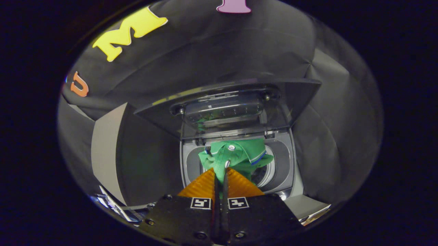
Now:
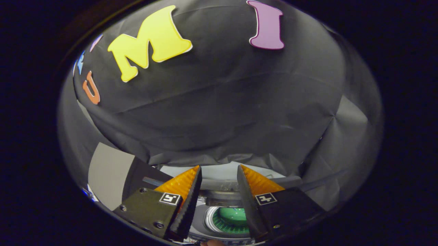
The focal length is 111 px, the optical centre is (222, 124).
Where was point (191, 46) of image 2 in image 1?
[167, 20]
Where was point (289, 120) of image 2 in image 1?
[268, 68]
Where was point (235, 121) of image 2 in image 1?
[216, 72]
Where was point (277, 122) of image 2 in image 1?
[256, 70]
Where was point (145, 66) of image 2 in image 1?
[129, 43]
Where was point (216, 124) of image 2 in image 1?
[198, 78]
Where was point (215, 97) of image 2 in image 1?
[193, 52]
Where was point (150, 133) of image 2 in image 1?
[140, 101]
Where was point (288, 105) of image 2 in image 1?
[264, 54]
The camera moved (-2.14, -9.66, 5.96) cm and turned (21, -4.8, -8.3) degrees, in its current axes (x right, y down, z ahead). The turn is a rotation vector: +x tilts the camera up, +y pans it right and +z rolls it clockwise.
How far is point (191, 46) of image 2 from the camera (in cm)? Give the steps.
Same point in image 1: (167, 20)
Lens distortion: too large to triangulate
Depth ≈ 24.5 cm
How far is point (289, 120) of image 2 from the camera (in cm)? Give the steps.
Same point in image 1: (268, 68)
Lens distortion: too large to triangulate
Depth ≈ 52.1 cm
